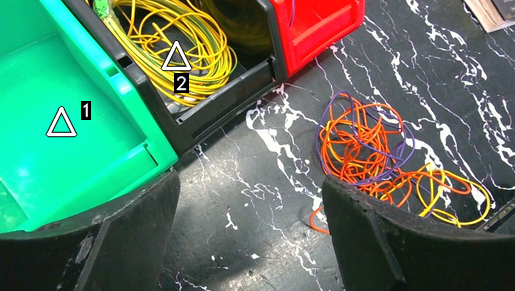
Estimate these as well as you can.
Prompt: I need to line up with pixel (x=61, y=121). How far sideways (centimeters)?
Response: Left 15.7 centimetres

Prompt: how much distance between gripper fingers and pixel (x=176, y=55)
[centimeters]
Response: 16.5 centimetres

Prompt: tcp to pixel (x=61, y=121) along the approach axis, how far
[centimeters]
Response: 7.3 centimetres

